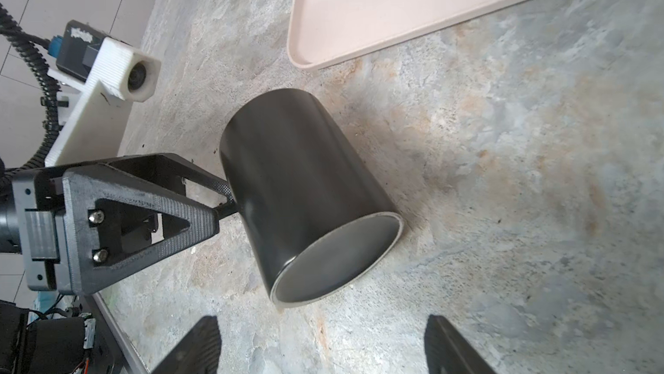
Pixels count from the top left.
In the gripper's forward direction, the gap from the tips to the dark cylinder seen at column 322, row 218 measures 46 millimeters.
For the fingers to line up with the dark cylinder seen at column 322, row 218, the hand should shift 1 millimeter left.
